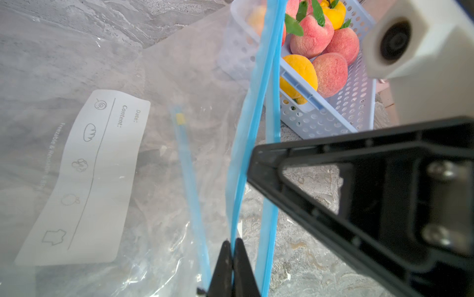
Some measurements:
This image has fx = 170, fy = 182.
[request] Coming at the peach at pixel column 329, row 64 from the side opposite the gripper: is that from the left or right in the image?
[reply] Right.
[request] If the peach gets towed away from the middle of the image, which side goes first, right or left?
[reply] Right.
